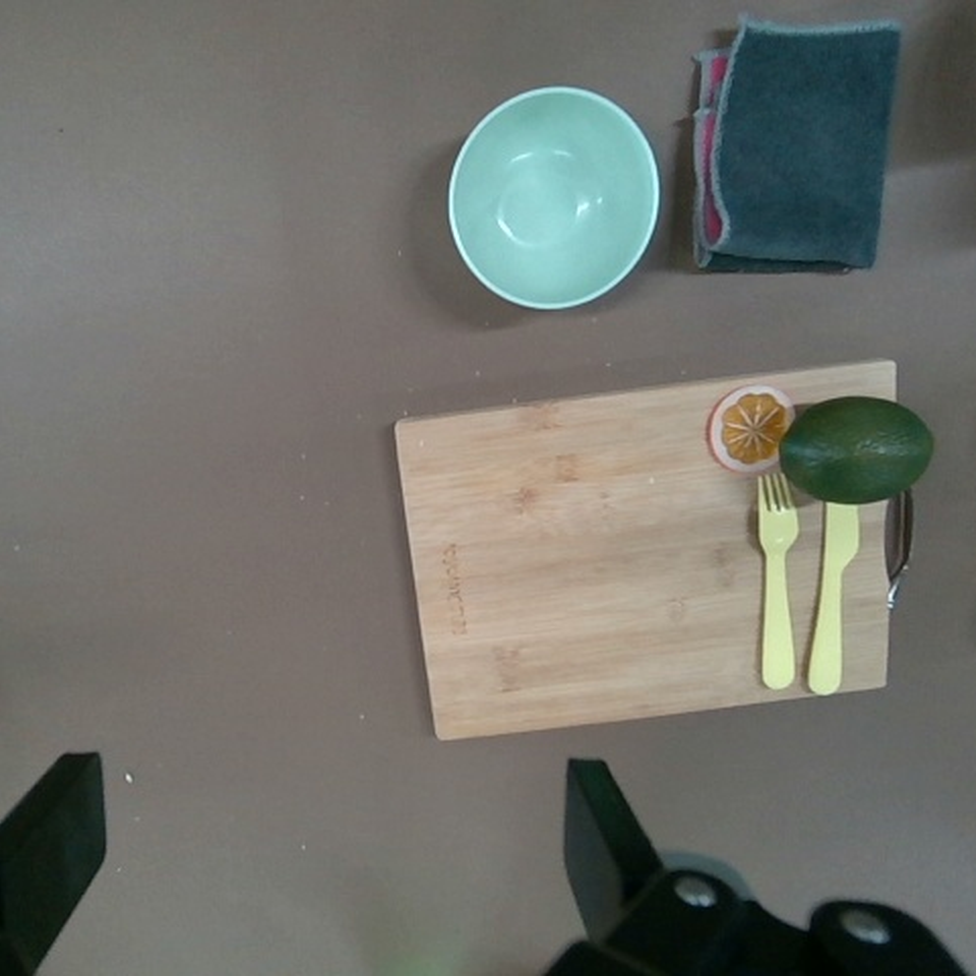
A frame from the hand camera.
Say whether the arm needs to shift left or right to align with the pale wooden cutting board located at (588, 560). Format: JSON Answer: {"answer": "right"}
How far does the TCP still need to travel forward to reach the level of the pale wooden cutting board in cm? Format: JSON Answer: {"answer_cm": 38}
